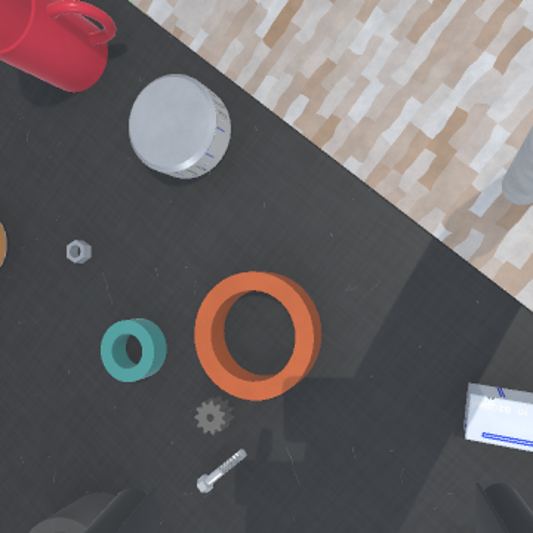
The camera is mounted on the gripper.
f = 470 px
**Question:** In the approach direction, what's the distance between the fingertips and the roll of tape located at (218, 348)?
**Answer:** 12.0 inches

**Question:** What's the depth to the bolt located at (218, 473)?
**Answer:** 16.2 inches

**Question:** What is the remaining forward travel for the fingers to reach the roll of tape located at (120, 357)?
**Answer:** 13.1 inches

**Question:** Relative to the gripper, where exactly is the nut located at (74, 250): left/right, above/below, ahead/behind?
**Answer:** left: 9.9 inches, up: 2.3 inches, forward: 14.0 inches

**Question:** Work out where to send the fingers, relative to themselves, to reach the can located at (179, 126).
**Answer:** left: 5.1 inches, up: 6.4 inches, forward: 11.8 inches

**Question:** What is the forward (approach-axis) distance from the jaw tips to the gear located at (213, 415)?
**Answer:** 11.9 inches

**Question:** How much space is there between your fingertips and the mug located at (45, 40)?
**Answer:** 17.6 inches

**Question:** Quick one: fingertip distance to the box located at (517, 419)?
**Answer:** 10.6 inches

